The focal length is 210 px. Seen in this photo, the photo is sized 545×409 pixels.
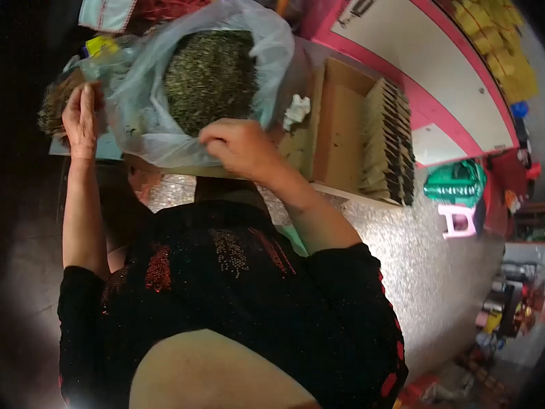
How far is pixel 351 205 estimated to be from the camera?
1.11 metres

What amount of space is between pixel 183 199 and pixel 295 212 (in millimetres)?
738

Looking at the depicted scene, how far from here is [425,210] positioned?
132.0cm

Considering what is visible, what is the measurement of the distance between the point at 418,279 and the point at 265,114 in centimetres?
169.3

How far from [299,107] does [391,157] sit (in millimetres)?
231

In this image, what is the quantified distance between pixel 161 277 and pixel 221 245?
0.236 feet

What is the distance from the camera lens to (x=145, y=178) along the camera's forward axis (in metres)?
0.80

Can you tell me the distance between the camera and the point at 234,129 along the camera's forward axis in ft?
0.79

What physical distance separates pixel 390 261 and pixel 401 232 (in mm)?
212

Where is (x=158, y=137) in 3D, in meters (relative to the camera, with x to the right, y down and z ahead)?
(-0.206, -0.121, 0.324)

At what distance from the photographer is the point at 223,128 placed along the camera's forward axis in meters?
0.25

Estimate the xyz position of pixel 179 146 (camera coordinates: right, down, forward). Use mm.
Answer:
(-156, -99, 319)

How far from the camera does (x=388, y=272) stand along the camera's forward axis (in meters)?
1.19

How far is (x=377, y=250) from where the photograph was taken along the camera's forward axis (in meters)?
1.16

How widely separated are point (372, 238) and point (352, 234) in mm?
982

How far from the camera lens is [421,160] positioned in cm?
129.0

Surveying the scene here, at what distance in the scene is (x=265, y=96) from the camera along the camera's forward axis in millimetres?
369

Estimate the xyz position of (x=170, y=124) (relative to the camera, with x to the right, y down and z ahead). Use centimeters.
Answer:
(-18.3, -14.5, 32.5)
